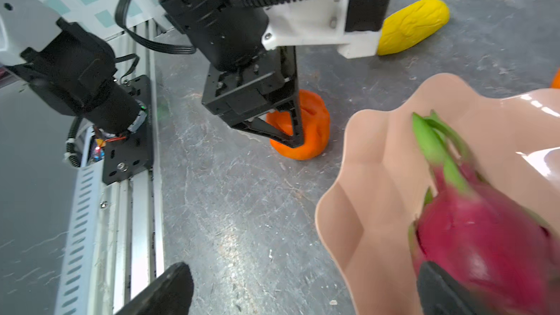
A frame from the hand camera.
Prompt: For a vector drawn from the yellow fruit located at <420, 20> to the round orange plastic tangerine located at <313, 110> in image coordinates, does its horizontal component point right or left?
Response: left

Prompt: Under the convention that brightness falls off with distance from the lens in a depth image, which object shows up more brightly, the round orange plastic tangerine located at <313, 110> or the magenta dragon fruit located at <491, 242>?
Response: the magenta dragon fruit

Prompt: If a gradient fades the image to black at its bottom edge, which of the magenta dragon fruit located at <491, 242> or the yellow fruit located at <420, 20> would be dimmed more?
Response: the magenta dragon fruit

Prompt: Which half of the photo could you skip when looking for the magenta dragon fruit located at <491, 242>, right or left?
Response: left

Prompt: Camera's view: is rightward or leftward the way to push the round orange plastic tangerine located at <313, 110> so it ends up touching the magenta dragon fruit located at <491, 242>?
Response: rightward

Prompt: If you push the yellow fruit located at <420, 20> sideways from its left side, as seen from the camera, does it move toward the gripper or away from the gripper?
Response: away from the gripper

